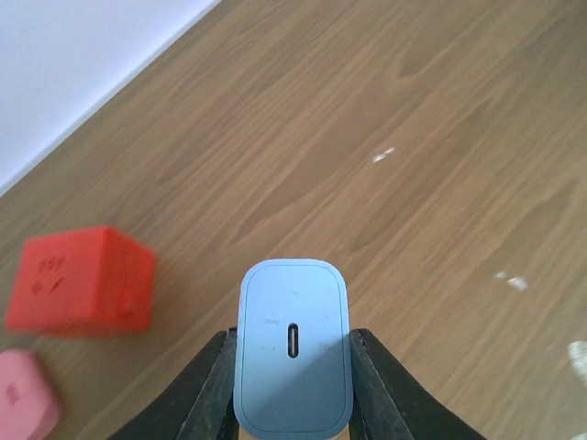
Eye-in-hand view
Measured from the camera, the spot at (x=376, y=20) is 0.329 m away.
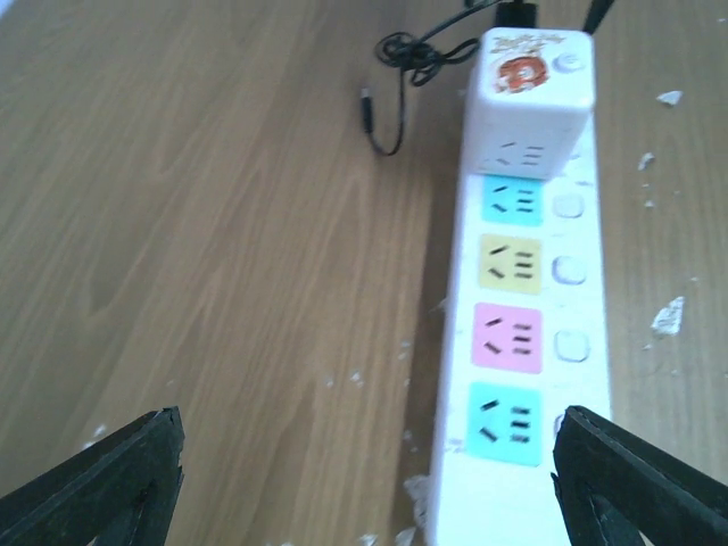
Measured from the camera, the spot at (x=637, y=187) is 0.291 m away.
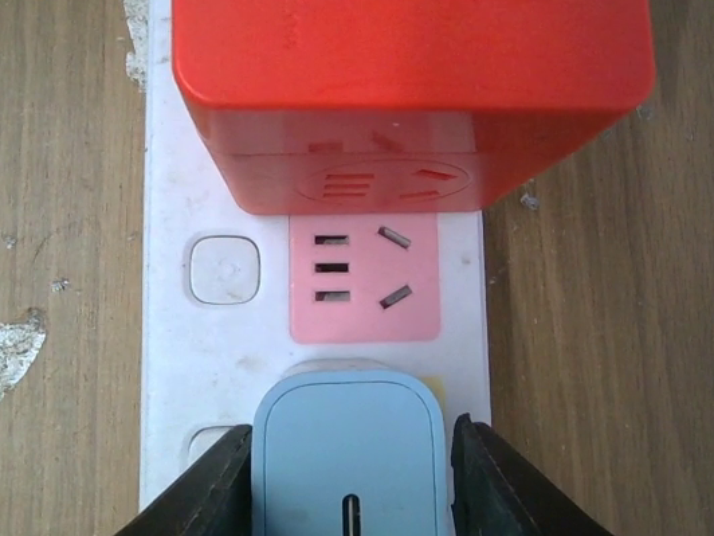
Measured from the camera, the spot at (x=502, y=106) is 0.062 m away.
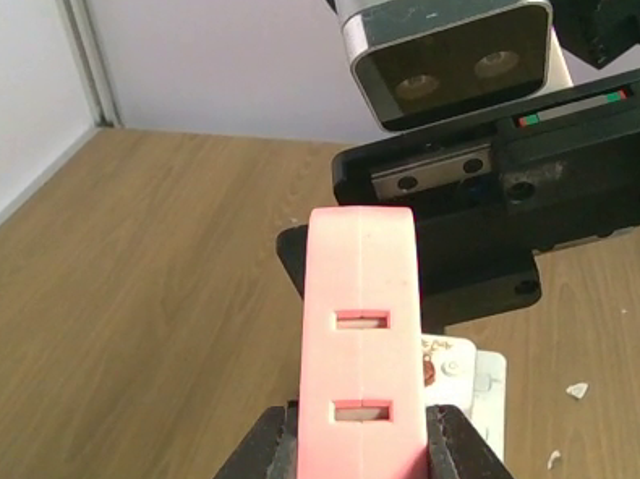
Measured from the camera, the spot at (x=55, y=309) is 0.585 m away.
